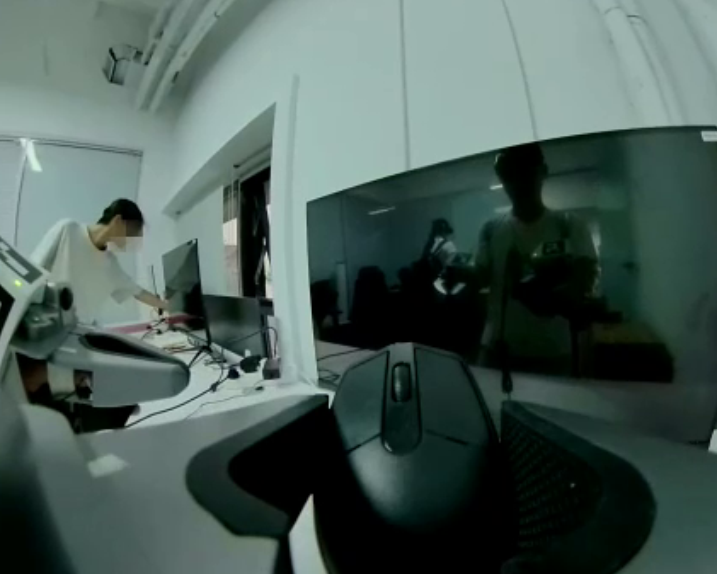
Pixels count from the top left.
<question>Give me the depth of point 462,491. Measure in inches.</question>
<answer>2.8 in</answer>
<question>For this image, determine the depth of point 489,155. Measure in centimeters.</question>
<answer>24.6 cm</answer>
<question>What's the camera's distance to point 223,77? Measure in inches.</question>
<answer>53.1 in</answer>
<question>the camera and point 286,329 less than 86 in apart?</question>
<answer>yes</answer>
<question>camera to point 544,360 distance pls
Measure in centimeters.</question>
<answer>22.9 cm</answer>
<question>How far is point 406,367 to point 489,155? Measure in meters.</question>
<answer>0.263 m</answer>
